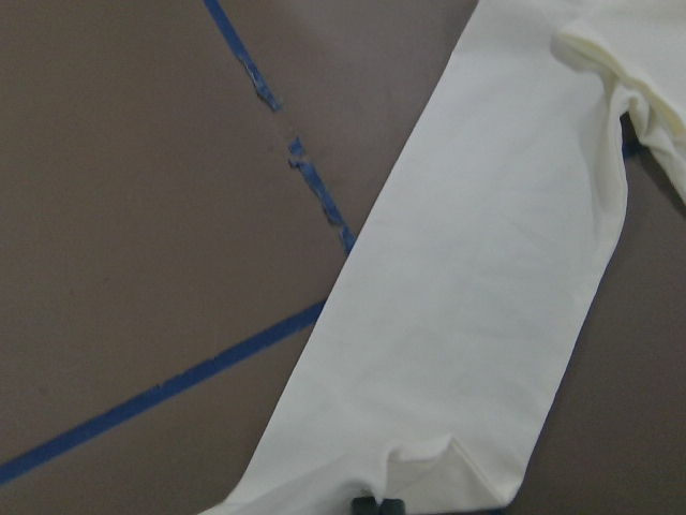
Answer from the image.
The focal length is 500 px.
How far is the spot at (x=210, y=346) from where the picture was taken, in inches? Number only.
11.5

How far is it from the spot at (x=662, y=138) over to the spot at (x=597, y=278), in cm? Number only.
11.4

